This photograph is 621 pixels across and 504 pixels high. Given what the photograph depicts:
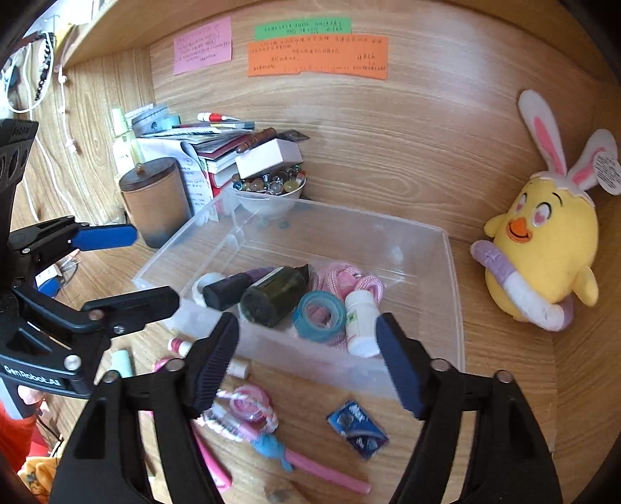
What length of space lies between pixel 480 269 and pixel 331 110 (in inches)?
12.19

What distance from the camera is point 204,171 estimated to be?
30.3 cm

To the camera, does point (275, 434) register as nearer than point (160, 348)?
Yes

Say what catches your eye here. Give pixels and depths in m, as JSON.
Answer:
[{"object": "blue packet", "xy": [359, 427], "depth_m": 0.148}, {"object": "pink pen", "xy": [302, 461], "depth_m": 0.127}]

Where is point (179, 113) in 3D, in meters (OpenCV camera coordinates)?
(-0.258, -0.295, 0.374)

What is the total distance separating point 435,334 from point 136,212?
1.220 ft

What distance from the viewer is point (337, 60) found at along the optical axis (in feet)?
0.768

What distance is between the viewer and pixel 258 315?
0.194 metres

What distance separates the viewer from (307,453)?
138 mm

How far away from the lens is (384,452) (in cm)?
13.4

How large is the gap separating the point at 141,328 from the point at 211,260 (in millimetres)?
190

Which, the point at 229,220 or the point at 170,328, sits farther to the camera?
the point at 229,220

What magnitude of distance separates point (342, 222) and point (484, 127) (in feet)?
0.768

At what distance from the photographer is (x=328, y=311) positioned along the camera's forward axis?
0.190 m

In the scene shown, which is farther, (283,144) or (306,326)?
(283,144)

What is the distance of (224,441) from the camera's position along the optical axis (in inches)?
5.57

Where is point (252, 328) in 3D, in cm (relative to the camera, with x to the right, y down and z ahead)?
(-3.3, 4.4, 14.3)

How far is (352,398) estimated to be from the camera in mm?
172
